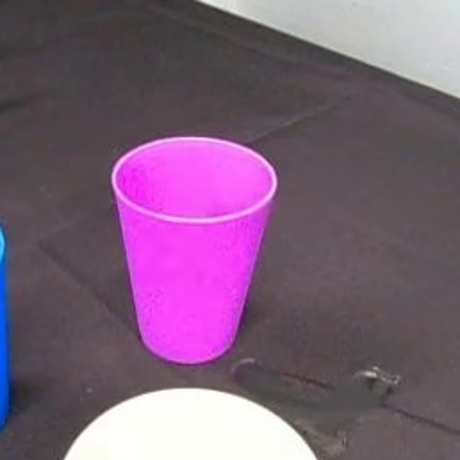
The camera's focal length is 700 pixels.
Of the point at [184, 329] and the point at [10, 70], the point at [184, 329] is higher.
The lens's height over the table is 22.3 centimeters.
